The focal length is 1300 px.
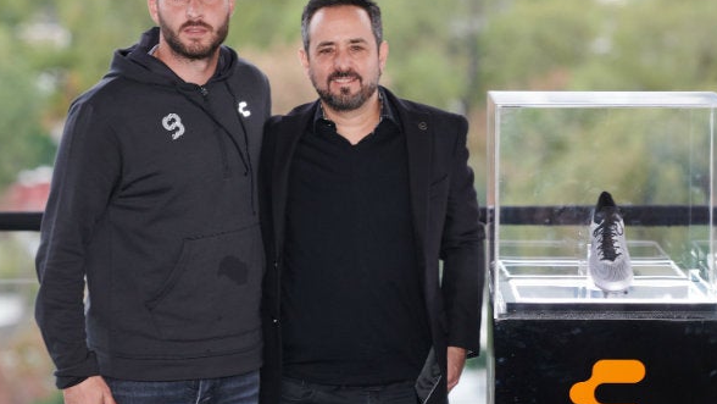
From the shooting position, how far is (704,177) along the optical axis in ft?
8.34

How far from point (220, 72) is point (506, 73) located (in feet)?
67.8

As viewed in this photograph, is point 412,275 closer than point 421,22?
Yes

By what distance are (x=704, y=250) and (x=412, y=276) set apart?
1.96ft

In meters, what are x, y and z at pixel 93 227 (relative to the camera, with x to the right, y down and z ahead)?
(-0.47, 0.05, 2.33)

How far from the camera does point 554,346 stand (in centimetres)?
239

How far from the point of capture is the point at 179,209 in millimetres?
2333

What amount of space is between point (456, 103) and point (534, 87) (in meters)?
1.58

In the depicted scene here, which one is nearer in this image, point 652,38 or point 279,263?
point 279,263

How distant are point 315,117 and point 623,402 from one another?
77cm

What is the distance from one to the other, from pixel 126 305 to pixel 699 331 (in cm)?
104

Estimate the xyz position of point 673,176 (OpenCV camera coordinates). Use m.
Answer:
(0.64, -0.05, 2.64)

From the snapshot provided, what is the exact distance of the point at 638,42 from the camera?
2278 centimetres

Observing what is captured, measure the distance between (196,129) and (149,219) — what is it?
181 mm

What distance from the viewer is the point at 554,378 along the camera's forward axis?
7.88 ft

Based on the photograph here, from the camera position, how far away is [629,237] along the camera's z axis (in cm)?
259

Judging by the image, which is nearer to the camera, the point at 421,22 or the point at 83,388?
the point at 83,388

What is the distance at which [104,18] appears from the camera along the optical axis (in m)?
23.6

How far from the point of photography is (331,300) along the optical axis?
2.34m

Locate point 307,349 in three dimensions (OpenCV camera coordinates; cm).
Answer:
(-9, 27, 236)

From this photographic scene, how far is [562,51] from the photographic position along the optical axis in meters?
22.9
